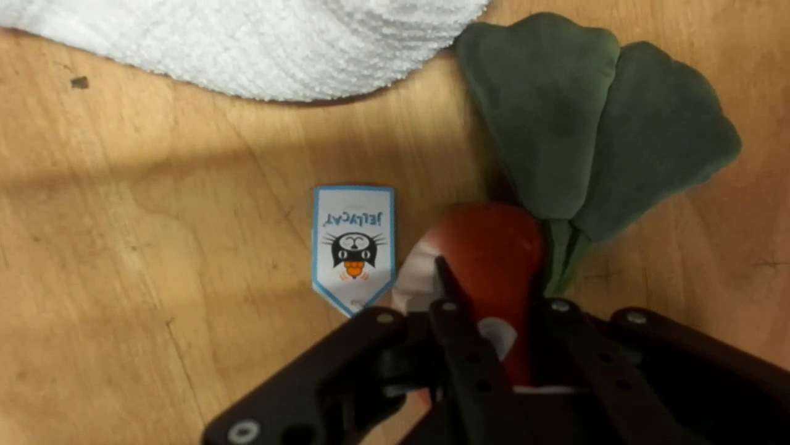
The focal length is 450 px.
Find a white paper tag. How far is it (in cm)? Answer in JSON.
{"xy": [352, 207], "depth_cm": 18.2}
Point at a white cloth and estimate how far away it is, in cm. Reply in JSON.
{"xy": [273, 50], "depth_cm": 14.4}
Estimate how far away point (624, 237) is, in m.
0.200
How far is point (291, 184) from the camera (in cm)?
18.1
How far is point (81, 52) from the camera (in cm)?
16.3
